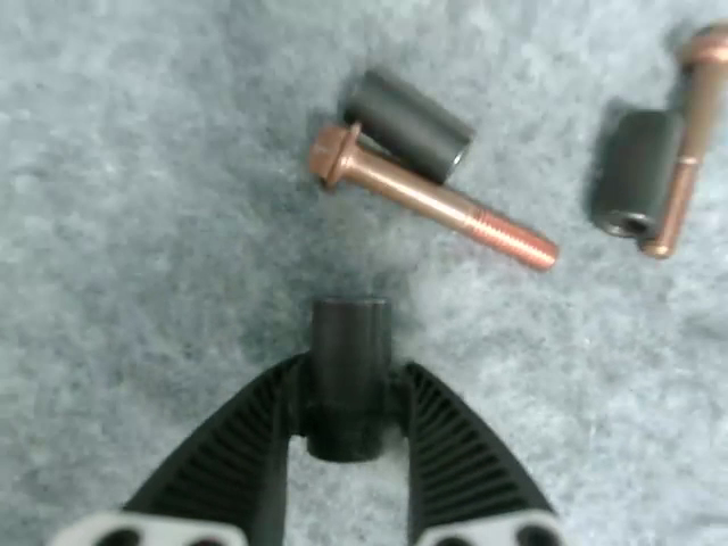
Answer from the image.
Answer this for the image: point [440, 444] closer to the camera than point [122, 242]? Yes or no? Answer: Yes.
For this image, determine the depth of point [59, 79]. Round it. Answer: 13 cm.
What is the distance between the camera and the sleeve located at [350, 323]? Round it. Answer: 11 cm.
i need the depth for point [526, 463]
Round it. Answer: 14 cm.
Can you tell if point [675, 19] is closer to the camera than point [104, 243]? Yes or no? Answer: No.
